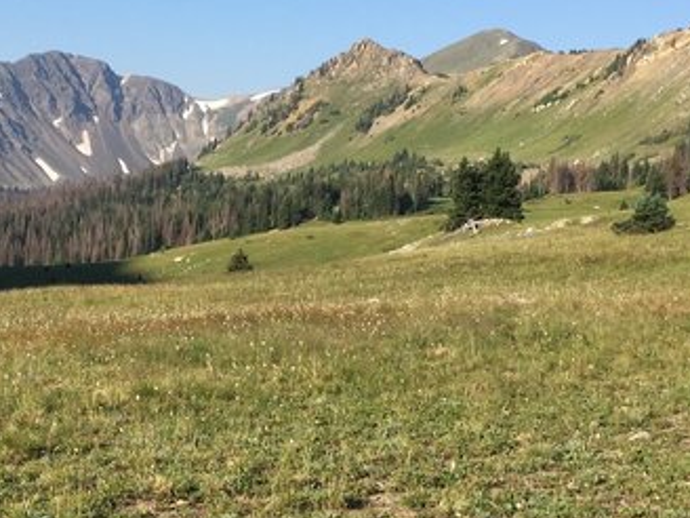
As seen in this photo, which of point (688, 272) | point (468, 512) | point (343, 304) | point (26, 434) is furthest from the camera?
point (688, 272)

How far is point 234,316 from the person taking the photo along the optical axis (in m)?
37.1

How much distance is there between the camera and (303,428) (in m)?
19.6

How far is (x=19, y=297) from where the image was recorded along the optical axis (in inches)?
2265

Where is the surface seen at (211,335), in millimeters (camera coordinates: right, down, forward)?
(-4575, 2613, 31562)

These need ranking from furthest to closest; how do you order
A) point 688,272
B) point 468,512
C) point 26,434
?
point 688,272
point 26,434
point 468,512

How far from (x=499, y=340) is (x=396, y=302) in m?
11.4

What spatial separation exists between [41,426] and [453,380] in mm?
10847

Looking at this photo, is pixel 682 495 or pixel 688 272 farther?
pixel 688 272

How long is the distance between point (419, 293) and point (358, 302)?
6.34m

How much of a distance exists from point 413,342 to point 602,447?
39.6 ft

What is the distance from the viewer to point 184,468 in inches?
646

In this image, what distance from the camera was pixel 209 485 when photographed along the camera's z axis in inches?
612

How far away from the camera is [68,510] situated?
13.7 m

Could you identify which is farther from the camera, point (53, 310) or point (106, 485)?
point (53, 310)

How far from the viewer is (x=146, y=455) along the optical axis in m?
17.0

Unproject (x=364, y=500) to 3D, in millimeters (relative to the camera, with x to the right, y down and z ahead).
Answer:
(237, 3814, 15316)

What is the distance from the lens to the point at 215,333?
32082mm

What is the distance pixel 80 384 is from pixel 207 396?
3.23 meters

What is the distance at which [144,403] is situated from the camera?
70.5 ft

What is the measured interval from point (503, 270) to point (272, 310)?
2197 centimetres

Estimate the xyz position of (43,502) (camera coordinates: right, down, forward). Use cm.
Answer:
(-472, 382, 1427)

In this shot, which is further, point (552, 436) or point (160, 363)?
point (160, 363)
